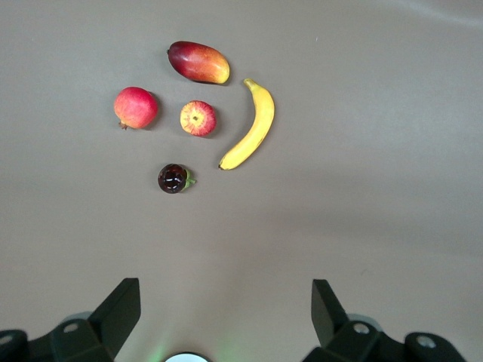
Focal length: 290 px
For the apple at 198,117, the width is 66 mm.
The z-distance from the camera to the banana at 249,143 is 593 mm.
